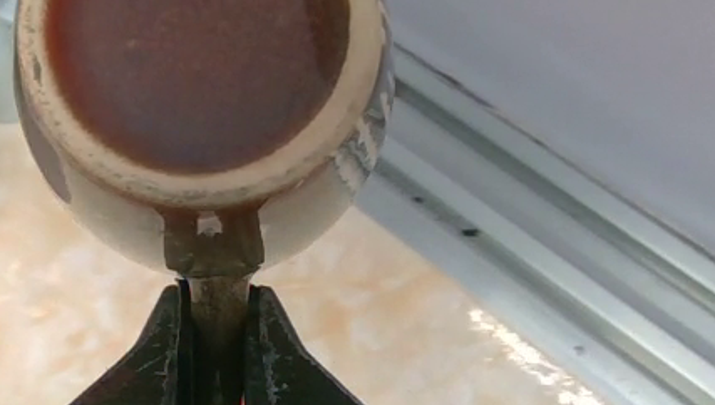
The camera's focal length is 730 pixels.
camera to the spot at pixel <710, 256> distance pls 12.5 inches
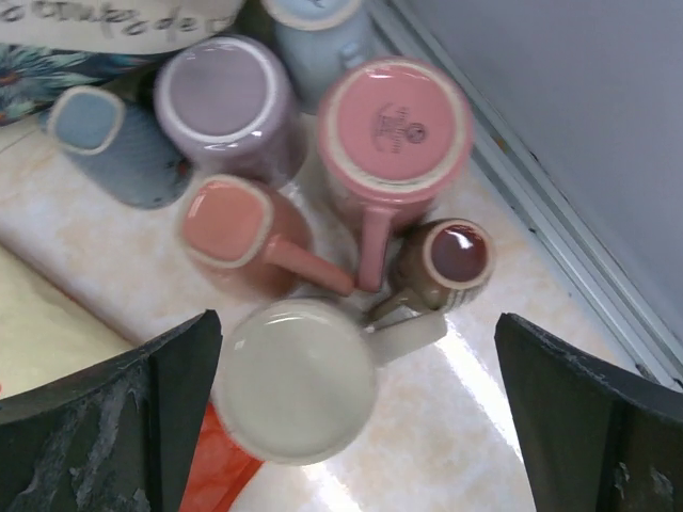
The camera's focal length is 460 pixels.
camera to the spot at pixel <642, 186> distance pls 12.2 inches
